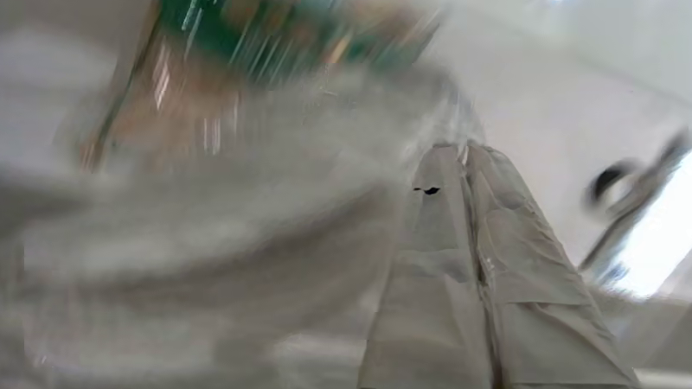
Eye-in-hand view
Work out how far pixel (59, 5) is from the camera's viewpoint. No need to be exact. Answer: approximately 428 mm
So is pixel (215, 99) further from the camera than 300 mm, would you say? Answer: yep
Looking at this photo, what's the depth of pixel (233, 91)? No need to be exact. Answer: approximately 454 mm
